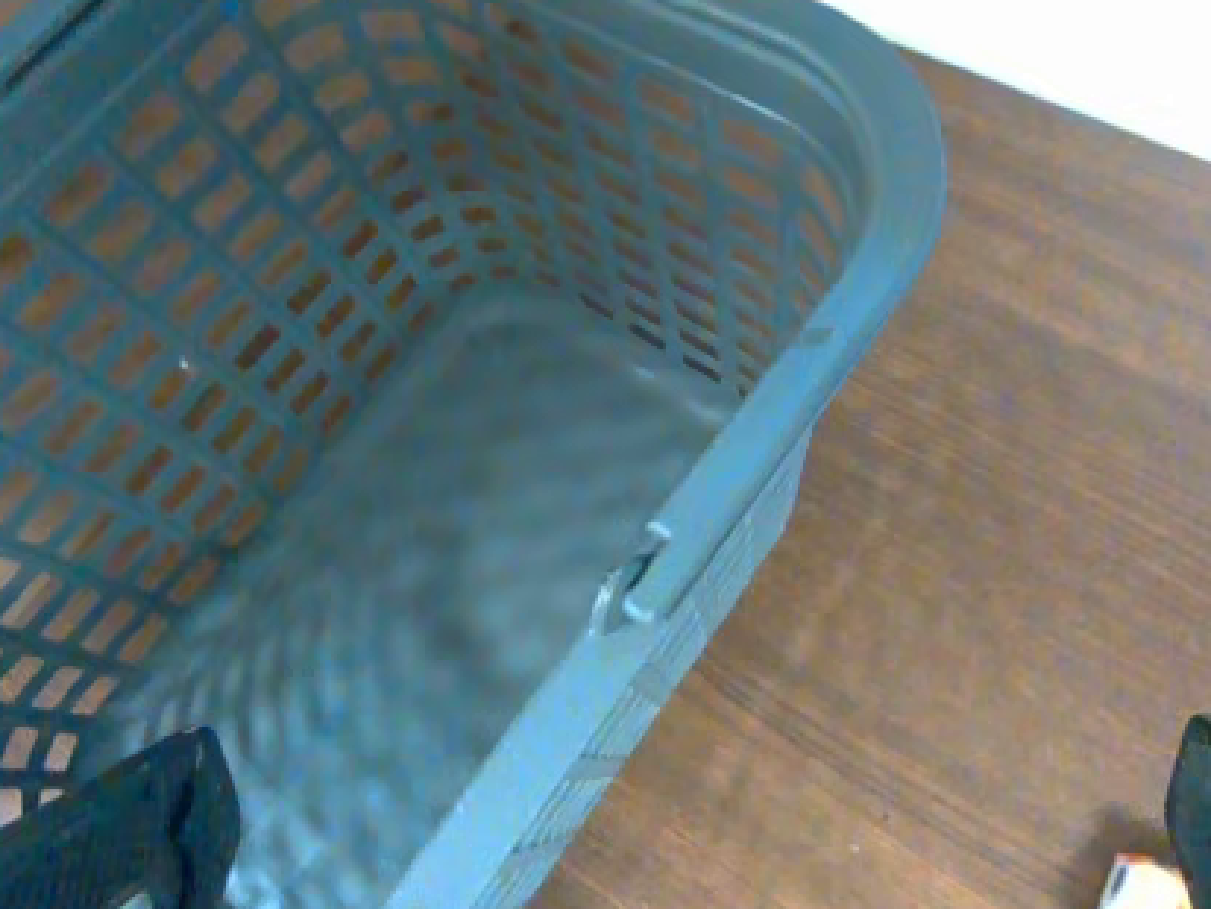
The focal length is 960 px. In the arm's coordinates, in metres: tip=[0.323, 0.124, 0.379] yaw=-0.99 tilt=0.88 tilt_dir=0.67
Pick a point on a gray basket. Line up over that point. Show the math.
Gray basket: at (332, 329)
Going straight down, the gripper lands at: (799, 844)
Gap right in the image ≈ -0.227 m
Gap up in the image ≈ 0.241 m
Image right, in the arm's axes = (cos(yaw), sin(yaw)) = (cos(-0.99), sin(-0.99)) = (0.549, -0.836)
Image up, in the arm's axes = (-sin(yaw), cos(yaw)) = (0.836, 0.549)
Move = gap right · image right + gap up · image up = -0.227 · (0.549, -0.836) + 0.241 · (0.836, 0.549) = (0.077, 0.322) m
New position = tip + move = (0.323, 0.124) + (0.077, 0.322) = (0.400, 0.446) m
Distance to move = √(0.077² + 0.322²) = 0.331 m
Lined up before moving (within 0.02 m)? 0.331 ≥ 0.02, so no
